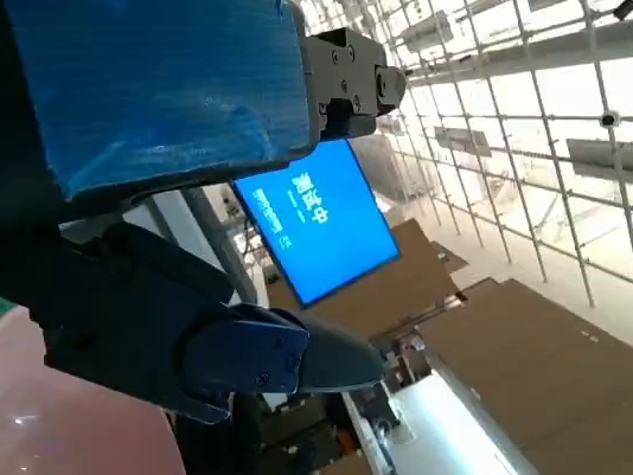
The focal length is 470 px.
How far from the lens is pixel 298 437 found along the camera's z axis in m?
3.003

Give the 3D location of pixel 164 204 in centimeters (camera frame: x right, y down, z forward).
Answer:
(-35.3, -7.7, 107.6)

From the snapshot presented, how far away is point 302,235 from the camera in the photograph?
1.362 meters

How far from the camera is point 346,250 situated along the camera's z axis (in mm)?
1395

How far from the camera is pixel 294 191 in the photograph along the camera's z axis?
1.348 metres

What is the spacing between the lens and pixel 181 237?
43.32 inches

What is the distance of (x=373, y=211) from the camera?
55.47 inches

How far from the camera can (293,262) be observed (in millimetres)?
1359

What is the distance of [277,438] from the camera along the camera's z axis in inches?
119.87

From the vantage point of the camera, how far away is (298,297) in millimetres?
1373
